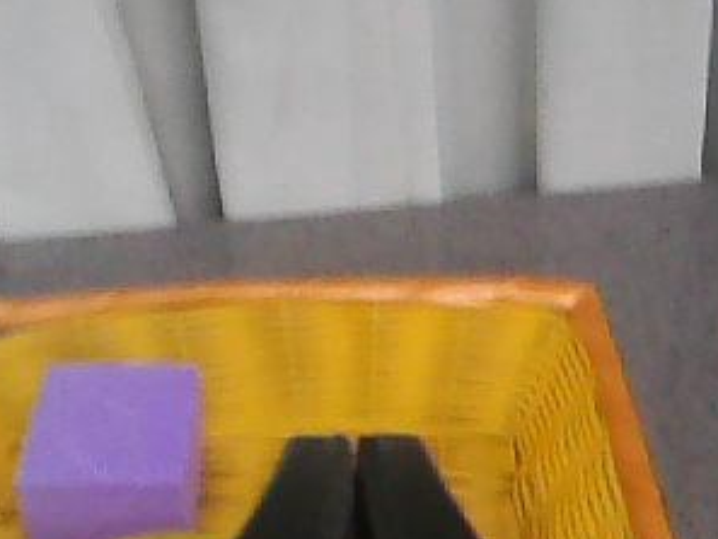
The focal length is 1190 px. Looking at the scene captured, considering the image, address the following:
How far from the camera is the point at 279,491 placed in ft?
0.325

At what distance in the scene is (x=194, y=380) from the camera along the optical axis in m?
0.469

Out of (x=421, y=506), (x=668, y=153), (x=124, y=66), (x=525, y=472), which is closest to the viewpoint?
(x=421, y=506)

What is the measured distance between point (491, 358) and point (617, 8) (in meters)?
0.208

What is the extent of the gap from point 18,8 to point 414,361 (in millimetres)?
268

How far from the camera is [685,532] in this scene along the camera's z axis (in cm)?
48.2

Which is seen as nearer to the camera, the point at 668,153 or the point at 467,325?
the point at 467,325

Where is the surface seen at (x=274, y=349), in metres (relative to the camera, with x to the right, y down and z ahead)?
(-0.037, 0.035, 0.521)

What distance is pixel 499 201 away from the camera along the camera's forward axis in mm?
682

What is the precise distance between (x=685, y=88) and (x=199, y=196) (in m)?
0.279

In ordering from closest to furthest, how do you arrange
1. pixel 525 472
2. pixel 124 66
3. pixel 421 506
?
pixel 421 506
pixel 525 472
pixel 124 66

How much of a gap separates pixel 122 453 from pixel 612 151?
0.350 meters

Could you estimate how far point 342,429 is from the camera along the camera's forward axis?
531mm

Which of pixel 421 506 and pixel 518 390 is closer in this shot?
pixel 421 506

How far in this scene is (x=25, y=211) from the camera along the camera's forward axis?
2.208 ft

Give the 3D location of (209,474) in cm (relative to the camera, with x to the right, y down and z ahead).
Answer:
(-6.3, 8.7, 50.7)

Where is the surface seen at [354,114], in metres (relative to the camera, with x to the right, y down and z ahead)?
(-0.003, -0.084, 0.641)

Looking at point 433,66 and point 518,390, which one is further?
point 433,66

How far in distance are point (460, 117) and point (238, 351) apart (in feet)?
0.721

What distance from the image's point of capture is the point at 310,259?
0.648 meters

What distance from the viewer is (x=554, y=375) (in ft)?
1.647

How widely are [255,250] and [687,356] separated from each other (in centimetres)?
23.7

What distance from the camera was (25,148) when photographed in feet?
2.118
